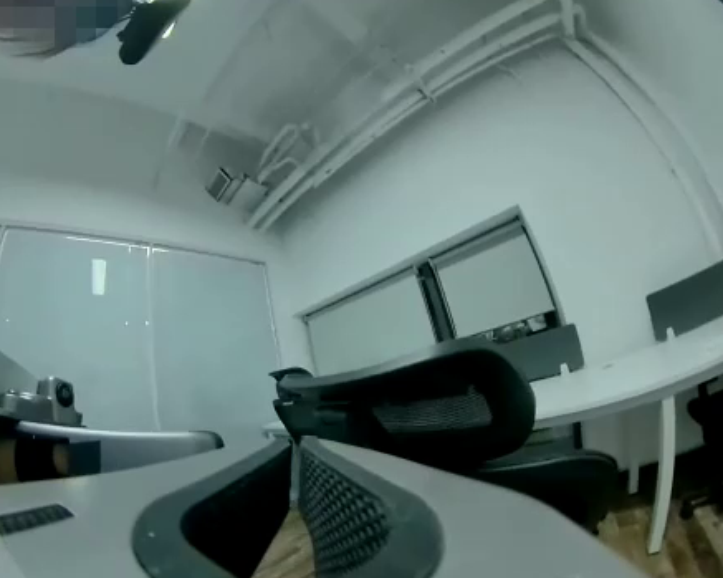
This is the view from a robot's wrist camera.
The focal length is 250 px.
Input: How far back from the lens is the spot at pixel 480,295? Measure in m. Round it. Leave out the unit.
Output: 1.7
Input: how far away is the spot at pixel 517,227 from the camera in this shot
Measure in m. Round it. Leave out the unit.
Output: 1.6
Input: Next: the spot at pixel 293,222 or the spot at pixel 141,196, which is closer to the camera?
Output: spot at pixel 141,196
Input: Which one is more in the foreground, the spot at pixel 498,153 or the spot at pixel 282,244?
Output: spot at pixel 498,153
